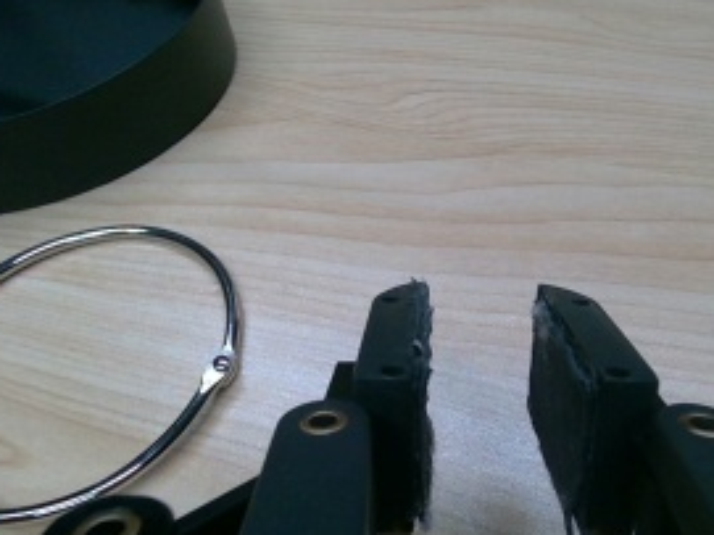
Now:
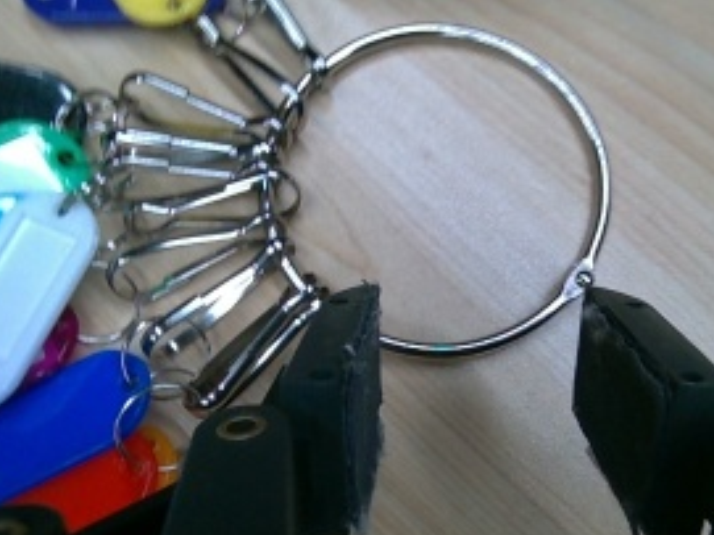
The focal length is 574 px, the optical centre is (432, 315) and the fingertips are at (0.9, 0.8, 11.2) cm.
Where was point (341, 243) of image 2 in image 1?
out of view
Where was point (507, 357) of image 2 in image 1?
[176, 467]
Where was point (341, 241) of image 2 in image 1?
out of view
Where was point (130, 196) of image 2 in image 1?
out of view
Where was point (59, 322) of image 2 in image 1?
out of view
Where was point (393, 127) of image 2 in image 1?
[26, 331]
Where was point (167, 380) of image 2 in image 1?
out of view
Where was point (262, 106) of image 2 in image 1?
out of view
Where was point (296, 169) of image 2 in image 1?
out of view
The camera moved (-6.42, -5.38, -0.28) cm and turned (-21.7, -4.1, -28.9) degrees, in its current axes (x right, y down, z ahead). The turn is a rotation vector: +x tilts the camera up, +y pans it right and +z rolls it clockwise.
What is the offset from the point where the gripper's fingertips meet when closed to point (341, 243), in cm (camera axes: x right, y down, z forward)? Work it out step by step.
In image 1: out of view, so can't triangulate
Depth by eye ≈ 13.7 cm
Right of the camera = (x - centre x) · depth / focal length = (341 - 432) · 13.7 / 574 = -2.2 cm
Down from the camera = (y - centre y) · depth / focal length = (243 - 315) · 13.7 / 574 = -1.7 cm
From the fingertips = (right, down, depth) - fingertips = (-2.2, -1.7, 13.7) - (0.9, 0.8, 11.2) = (-3.1, -2.5, 2.5) cm
If I closed now, would that point be between the fingertips? no
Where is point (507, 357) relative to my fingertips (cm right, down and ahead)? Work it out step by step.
In image 1: (176, 467)
Lens distortion: small
Corrected for the turn = (176, 467) rotated by (21.7, 4.1, 28.9) degrees = (233, 124)
Parallax in x = 233 - 507 = -274 px
Pixels from centre = 233 - 432 = -199 px
Depth = (focal length · move right - pixels from centre · move ahead) / parallax = (574 · (-6.42) - (-199) · (-0.28)) / (-274) = (-3685.08 - 55.72) / (-274) = -3740.8 / (-274) = 13.7 cm
Right of the camera = (x - centre x) · depth / focal length = (507 - 432) · 13.7 / 574 = 1.8 cm
Down from the camera = (y - centre y) · depth / focal length = (357 - 315) · 13.7 / 574 = 1.0 cm
From the fingertips = (right, down, depth) - fingertips = (1.8, 1.0, 13.7) - (0.9, 0.8, 11.2) = (0.9, 0.2, 2.5) cm
If I closed now, would that point be between the fingertips? no
